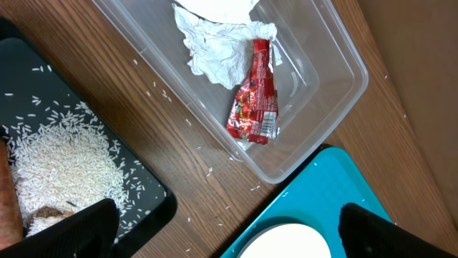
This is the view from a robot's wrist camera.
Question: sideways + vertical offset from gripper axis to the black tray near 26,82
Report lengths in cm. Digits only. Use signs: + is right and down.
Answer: -22, -1

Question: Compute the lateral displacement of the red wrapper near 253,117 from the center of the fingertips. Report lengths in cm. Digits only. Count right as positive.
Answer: +3

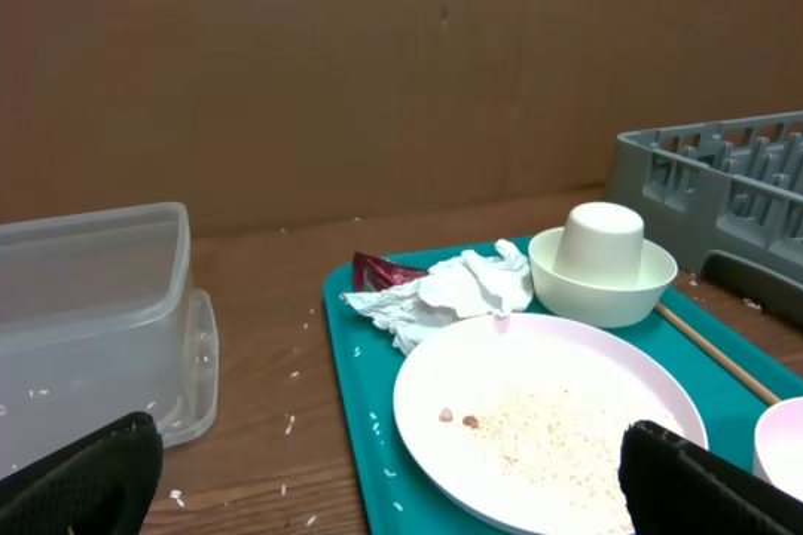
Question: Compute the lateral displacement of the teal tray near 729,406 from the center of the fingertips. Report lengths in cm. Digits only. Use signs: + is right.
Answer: +23

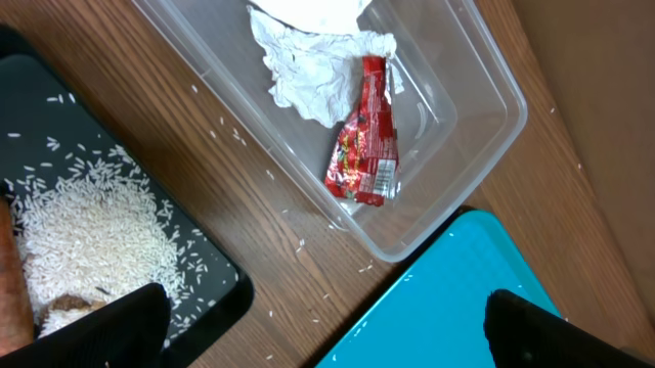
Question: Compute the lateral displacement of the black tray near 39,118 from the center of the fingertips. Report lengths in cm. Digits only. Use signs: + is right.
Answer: -21

